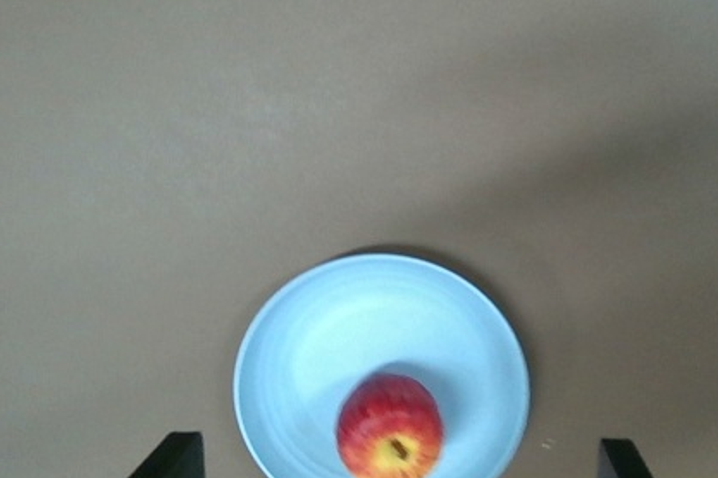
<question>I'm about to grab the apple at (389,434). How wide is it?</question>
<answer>roughly 0.068 metres</answer>
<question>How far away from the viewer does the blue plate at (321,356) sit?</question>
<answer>roughly 0.468 metres</answer>
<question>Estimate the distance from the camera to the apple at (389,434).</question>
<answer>roughly 0.418 metres</answer>
